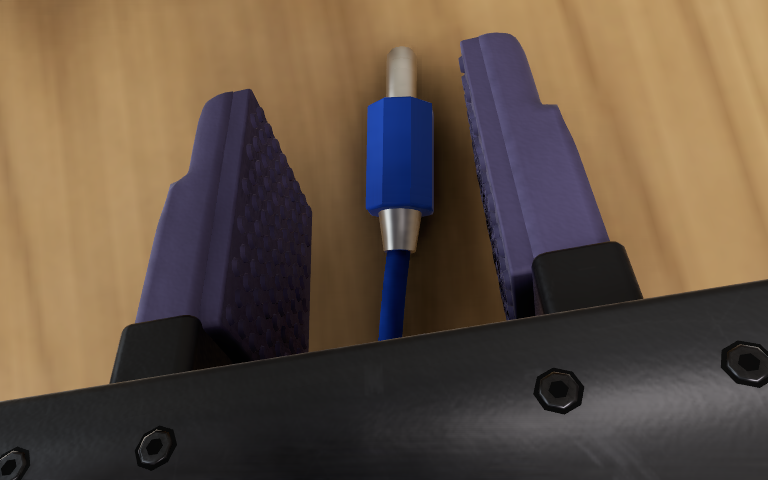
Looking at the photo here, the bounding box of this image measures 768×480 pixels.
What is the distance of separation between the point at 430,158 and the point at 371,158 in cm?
1.5

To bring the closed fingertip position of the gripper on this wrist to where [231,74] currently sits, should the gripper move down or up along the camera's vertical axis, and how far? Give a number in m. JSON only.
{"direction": "up", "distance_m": 0.027}

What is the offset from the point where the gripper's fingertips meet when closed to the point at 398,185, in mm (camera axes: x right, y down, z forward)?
(5, 8, 23)

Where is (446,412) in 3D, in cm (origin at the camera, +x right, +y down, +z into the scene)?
(0.6, 1.7, 6.3)

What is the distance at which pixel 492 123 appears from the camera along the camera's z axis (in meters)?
0.10

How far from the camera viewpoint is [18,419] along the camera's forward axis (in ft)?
0.24

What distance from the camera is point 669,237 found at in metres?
0.16

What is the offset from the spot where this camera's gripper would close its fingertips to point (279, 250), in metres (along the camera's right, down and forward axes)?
(-0.018, 0.023, -0.013)

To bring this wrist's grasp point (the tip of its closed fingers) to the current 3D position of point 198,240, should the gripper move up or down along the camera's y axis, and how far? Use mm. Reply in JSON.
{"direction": "down", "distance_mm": 21}

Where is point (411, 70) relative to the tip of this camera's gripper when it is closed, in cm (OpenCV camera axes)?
(0.9, -2.3, 3.3)

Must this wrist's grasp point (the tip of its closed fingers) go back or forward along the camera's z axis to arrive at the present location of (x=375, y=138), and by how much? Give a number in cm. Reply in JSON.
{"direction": "forward", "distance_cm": 2.8}

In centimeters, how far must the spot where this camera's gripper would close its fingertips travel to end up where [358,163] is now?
4.3

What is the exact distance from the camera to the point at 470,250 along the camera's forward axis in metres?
0.16

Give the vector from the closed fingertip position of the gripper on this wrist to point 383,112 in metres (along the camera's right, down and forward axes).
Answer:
(0.002, -0.011, 0.026)

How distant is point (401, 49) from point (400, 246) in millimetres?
52

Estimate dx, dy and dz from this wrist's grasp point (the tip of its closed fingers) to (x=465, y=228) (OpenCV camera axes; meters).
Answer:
(0.023, 0.018, 0.035)

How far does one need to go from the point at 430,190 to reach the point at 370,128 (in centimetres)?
2.2

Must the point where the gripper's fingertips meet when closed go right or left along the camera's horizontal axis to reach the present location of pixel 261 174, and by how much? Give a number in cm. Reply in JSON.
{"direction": "left", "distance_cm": 2.0}

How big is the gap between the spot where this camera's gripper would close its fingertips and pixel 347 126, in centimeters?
4.7

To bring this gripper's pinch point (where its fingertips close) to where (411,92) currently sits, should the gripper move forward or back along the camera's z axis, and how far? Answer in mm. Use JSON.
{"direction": "forward", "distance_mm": 32}
